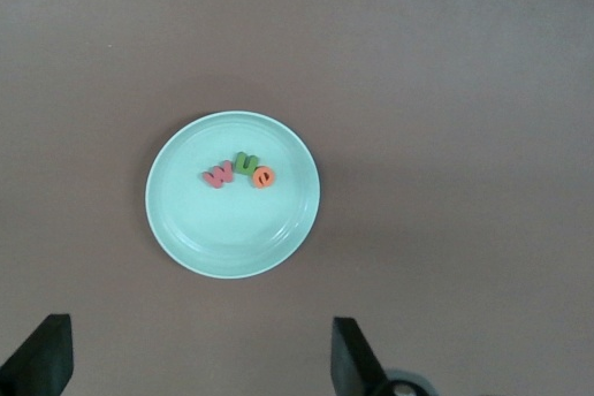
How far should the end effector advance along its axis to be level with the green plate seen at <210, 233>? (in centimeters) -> 36.4 cm ahead.
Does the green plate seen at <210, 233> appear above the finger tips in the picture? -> Yes.
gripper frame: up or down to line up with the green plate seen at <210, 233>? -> The gripper should go down.
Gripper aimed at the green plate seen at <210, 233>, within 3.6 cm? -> No.
